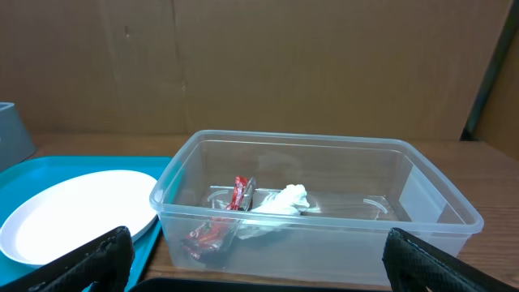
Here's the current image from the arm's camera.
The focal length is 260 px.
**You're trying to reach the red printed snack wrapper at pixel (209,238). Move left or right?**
left

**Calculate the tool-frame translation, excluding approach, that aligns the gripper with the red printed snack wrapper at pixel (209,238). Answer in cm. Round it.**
left 5, then down 13

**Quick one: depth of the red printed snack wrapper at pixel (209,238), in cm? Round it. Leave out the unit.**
27

